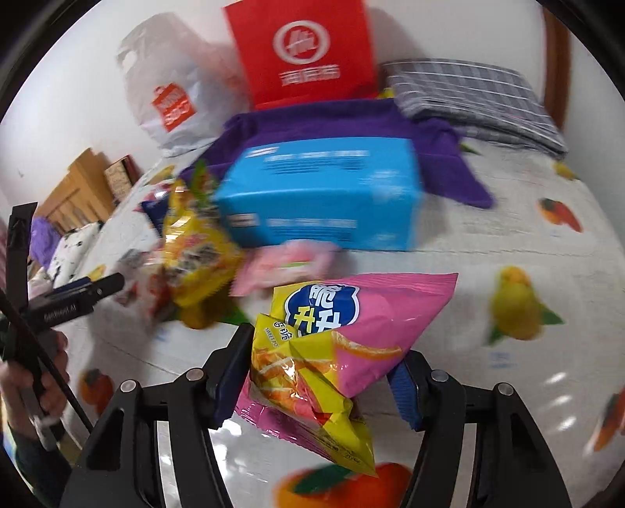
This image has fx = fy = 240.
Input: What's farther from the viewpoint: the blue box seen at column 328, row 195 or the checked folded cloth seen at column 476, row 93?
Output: The checked folded cloth
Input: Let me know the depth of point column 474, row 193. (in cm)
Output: 19.2 cm
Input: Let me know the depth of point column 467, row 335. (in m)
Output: 0.130 m
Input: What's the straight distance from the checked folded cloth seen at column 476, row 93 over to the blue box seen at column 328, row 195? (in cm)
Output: 41.1 cm
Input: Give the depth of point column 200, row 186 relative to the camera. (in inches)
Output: 7.5 in
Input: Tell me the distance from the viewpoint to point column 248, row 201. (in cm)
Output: 16.9 cm
